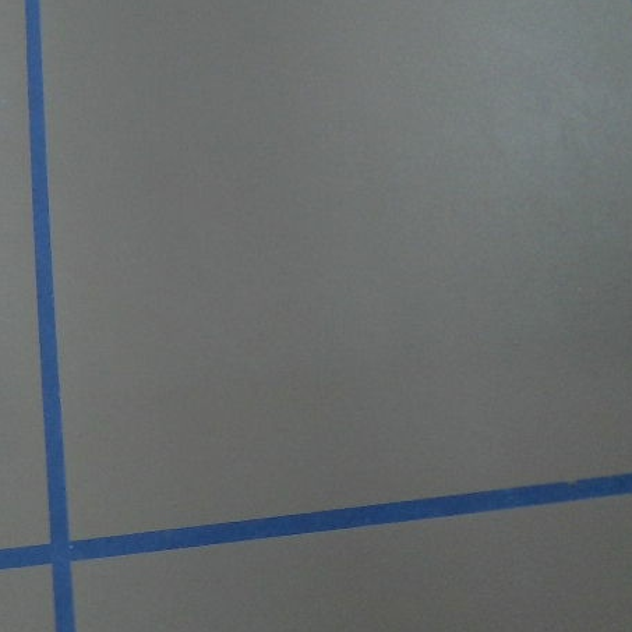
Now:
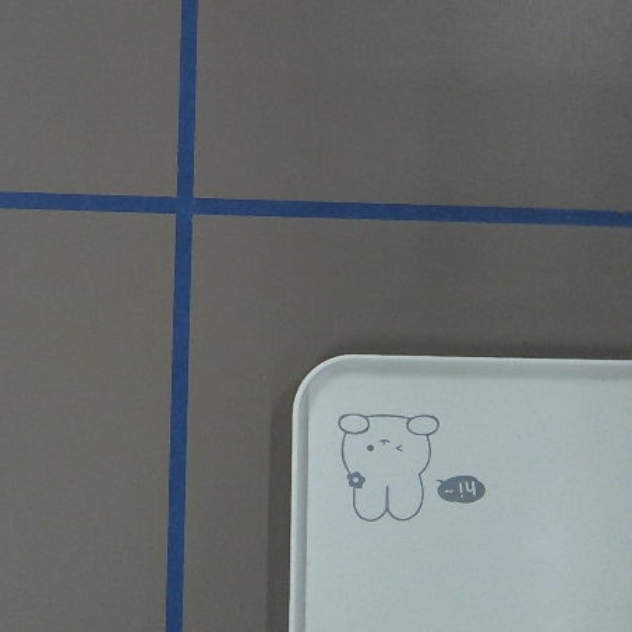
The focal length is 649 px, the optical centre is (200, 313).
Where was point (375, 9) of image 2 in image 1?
[244, 300]
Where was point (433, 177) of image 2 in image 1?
[340, 475]
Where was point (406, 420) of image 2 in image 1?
out of view
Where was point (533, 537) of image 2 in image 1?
out of view
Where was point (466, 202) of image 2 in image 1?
[385, 499]
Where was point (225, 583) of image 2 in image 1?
out of view
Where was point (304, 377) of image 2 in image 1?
out of view
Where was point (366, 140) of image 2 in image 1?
[256, 443]
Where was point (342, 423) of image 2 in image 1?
out of view
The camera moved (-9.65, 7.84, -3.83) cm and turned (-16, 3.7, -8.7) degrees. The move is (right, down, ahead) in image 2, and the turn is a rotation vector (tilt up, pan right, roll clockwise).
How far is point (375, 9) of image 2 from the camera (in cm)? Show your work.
Same point in image 1: (244, 300)
Lens distortion: small
With the camera's turn undone = (244, 300) rotated by (16, -3.7, 8.7) degrees = (219, 118)
Parallax in x = 219 − 375 = -156 px
Pixels from centre = 219 − 200 = 19 px
Depth = (focal length × move right − pixels from centre × move ahead) ÷ parallax = (649 × (-9.65) − 19 × (-3.83)) ÷ (-156) = (-6262.85 − (-72.77)) ÷ (-156) = -6190.08 ÷ (-156) = 39.7 cm
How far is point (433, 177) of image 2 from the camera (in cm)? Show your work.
Same point in image 1: (340, 475)
Lens distortion: small
With the camera's turn undone = (340, 475) rotated by (16, -3.7, 8.7) degrees = (281, 306)
Parallax in x = 281 − 433 = -152 px
Pixels from centre = 281 − 200 = 81 px
Depth = (focal length × move right − pixels from centre × move ahead) ÷ parallax = (649 × (-9.65) − 81 × (-3.83)) ÷ (-152) = (-6262.85 − (-310.23)) ÷ (-152) = -5952.62 ÷ (-152) = 39.2 cm
